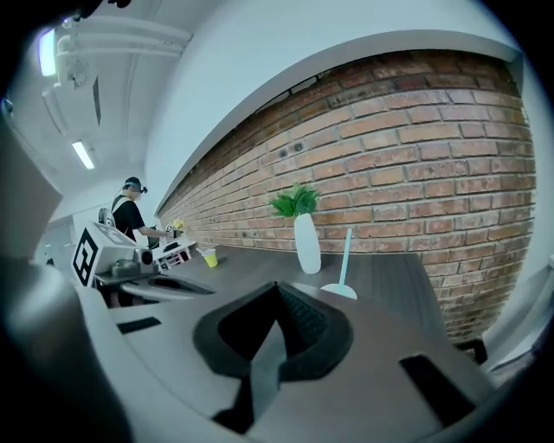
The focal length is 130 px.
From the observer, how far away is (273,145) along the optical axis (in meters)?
0.53

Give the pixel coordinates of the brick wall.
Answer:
(415,156)

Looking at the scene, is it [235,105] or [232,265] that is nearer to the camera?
[235,105]

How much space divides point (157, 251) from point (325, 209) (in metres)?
1.93

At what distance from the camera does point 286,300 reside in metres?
0.09

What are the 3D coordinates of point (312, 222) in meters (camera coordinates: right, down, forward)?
(0.107, 0.014, 0.391)

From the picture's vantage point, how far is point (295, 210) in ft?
1.30

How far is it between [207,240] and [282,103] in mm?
1250

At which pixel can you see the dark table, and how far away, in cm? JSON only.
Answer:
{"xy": [393, 278], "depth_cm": 27.2}

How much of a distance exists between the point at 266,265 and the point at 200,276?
340 millimetres

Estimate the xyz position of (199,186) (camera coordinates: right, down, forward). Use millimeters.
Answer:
(-664, -274, 1007)

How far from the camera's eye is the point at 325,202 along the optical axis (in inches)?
18.74

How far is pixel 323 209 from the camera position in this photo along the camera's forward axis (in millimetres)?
488

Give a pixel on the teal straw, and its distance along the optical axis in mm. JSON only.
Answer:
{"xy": [346, 253], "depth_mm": 247}

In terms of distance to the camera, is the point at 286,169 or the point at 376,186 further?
the point at 286,169

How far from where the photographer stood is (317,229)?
52.3 cm

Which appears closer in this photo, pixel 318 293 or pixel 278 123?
pixel 318 293

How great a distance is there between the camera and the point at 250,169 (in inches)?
25.06

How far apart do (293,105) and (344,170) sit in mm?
336

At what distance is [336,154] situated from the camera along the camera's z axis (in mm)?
404

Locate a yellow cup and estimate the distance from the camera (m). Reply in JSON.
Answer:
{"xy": [209, 256], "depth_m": 0.624}
